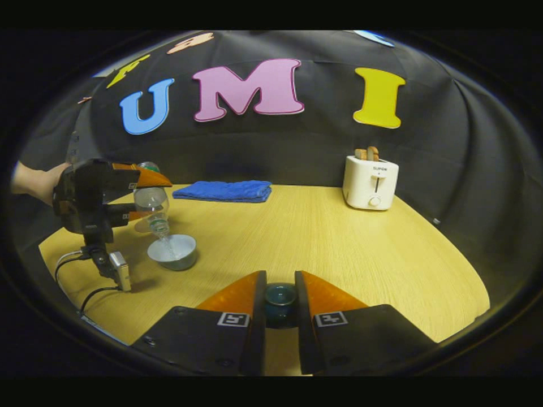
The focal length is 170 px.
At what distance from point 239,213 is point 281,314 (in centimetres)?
34.5

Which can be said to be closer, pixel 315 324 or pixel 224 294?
pixel 315 324

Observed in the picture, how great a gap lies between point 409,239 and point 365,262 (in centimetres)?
15.6

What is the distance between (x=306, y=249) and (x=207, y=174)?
0.544 meters

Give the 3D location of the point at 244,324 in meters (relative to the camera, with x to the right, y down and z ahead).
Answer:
(-0.013, 0.062, 0.058)

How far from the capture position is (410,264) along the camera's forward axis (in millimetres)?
199

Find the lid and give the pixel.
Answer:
(280,297)

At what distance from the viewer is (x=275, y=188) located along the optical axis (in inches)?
23.54

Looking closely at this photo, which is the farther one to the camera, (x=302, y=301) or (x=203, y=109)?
(x=203, y=109)

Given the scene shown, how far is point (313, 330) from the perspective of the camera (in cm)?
5.5

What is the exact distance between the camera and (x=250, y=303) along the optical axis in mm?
85

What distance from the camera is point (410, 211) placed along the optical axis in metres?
0.404

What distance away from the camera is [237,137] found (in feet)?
1.774

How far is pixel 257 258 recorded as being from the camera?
0.848 feet

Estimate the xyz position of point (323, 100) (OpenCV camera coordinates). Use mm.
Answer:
(154, -369, 409)

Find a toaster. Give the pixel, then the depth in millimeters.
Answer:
(370, 182), 372 millimeters

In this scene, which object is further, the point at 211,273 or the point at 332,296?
the point at 211,273

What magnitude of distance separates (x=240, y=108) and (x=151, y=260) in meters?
0.530

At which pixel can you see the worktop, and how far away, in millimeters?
(323,237), 307 millimeters

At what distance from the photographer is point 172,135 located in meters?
0.552

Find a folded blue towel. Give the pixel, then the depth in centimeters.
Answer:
[223, 190], 54.6 centimeters
